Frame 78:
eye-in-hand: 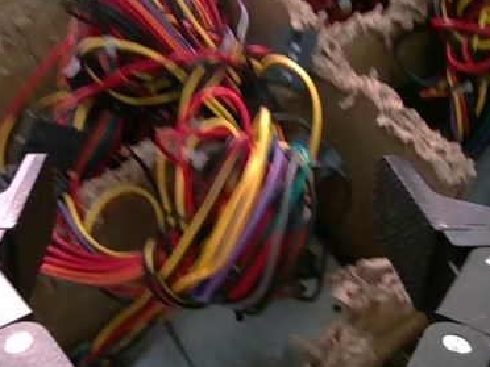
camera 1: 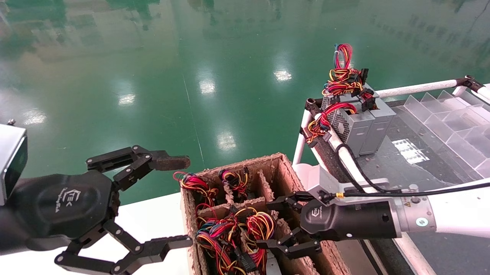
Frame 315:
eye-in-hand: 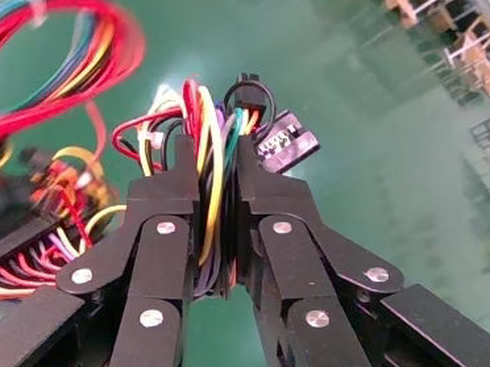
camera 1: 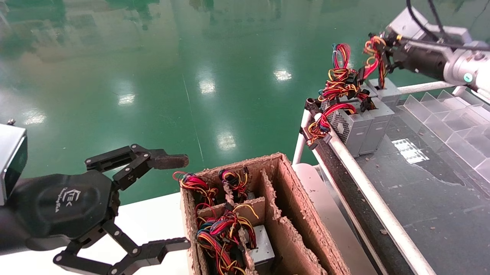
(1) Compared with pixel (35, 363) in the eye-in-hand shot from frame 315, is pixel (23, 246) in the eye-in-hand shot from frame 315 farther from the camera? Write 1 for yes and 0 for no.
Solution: 1
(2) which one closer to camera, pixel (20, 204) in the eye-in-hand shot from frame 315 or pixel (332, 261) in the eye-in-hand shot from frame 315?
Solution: Pixel (332, 261) in the eye-in-hand shot from frame 315 is closer to the camera.
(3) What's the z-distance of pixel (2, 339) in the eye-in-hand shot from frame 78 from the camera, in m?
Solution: The camera is 0.08 m from pixel (2, 339) in the eye-in-hand shot from frame 78.
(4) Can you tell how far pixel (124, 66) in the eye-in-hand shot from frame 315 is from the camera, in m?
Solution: Depth: 0.26 m.
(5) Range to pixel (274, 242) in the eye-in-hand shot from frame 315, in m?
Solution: Estimated at 0.11 m.
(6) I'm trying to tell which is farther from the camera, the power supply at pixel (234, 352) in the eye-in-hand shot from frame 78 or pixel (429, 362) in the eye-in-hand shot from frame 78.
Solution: I'd go with the power supply at pixel (234, 352) in the eye-in-hand shot from frame 78.
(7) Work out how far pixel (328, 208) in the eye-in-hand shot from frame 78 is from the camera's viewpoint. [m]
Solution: About 0.25 m.
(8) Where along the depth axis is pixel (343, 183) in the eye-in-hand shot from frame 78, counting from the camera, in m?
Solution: I'd say 0.23 m.
